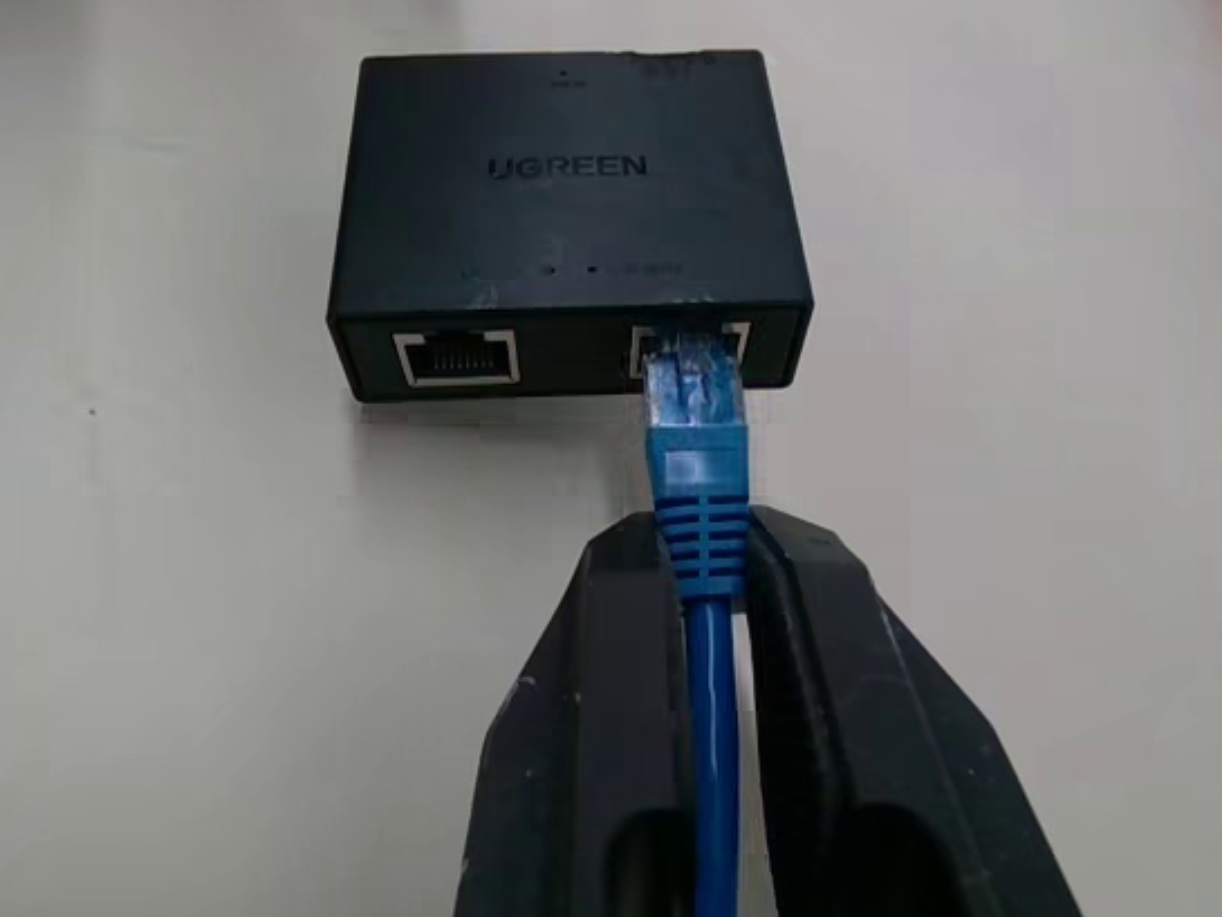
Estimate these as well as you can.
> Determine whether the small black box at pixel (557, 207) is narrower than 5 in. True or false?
true
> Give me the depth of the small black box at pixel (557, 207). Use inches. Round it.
4
